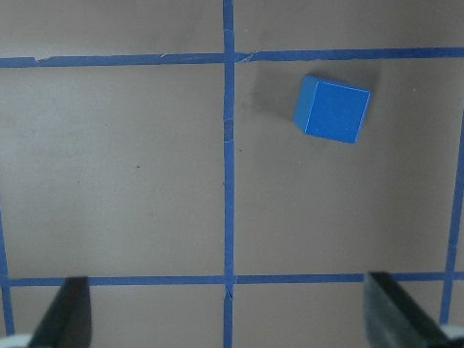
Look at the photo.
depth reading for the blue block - 0.395 meters
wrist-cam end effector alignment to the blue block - Right 0.111 meters / up 0.044 meters
